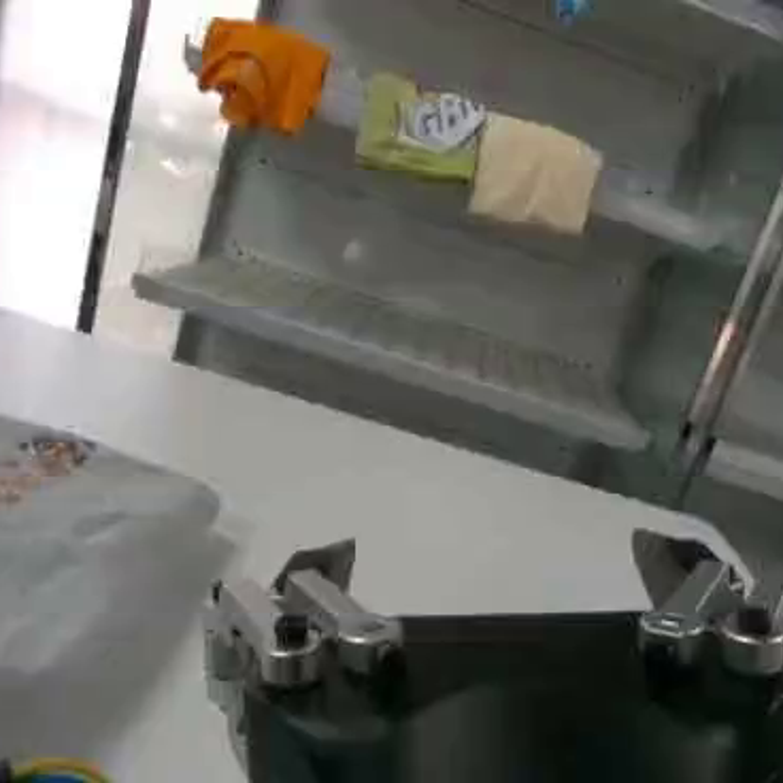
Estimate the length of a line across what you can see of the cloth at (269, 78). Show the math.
Real size ≈ 18.6 cm
Opposite edges: (200, 66), (321, 88)
Size in the image = √((321 - 200)² + (88 - 66)²) = 123 px
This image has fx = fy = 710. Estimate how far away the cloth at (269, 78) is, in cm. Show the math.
Depth = focal length × real size / size in the image = 710 × 18.6 / 123 = 107.4 cm
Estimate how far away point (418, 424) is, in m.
1.569
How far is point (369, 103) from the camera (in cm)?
108.8
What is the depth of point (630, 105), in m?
1.463
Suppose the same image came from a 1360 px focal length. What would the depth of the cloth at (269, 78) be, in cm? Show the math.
Depth = focal length × real size / size in the image = 1360 × 18.6 / 123 = 205.7 cm
